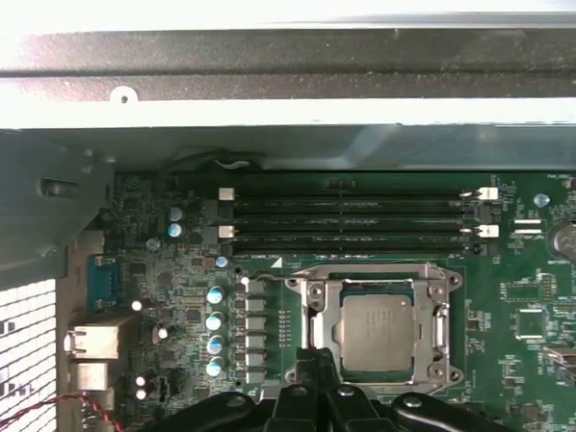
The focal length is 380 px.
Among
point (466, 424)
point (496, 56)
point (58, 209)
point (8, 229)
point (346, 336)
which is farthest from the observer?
point (346, 336)

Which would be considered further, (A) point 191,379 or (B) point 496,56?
(A) point 191,379

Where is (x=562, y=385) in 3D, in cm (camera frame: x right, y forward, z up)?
(16.1, 21.9, -9.9)

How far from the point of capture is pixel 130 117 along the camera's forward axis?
7.5 centimetres

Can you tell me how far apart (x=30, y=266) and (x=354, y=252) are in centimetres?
16.1

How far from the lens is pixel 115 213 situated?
0.223 metres

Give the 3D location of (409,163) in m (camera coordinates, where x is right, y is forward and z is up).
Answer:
(0.064, 0.200, 0.028)

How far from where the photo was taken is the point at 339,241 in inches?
8.66

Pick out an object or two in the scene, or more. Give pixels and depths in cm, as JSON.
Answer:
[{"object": "cpu cover", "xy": [377, 273], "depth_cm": 21.9}]

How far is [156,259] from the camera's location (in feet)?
0.732

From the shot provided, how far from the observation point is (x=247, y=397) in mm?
105

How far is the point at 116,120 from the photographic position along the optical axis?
0.075 meters

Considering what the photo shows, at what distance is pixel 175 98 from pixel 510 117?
6.6 centimetres

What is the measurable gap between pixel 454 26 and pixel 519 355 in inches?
8.47

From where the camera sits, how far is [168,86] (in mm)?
74

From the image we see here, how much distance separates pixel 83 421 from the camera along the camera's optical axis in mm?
206

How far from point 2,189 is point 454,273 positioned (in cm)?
21.5

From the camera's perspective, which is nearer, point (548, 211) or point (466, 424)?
point (466, 424)
